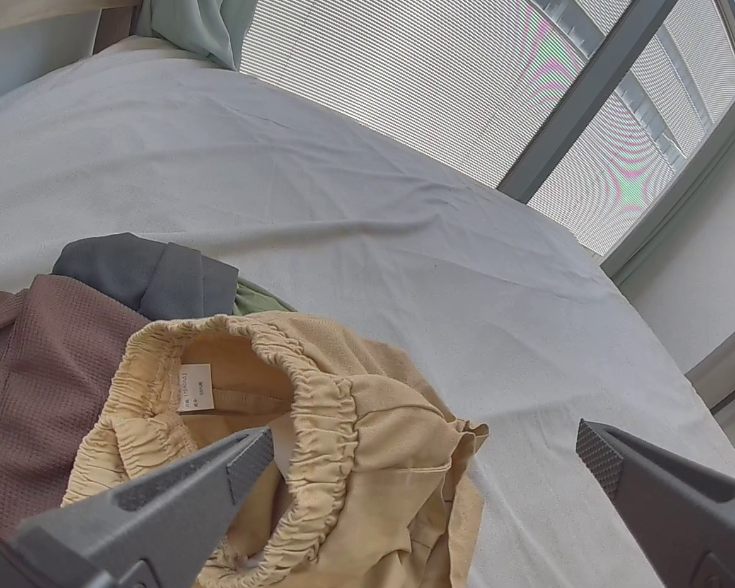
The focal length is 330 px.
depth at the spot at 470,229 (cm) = 74.8
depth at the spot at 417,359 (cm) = 36.7
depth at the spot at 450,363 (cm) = 38.5
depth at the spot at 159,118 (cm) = 45.2
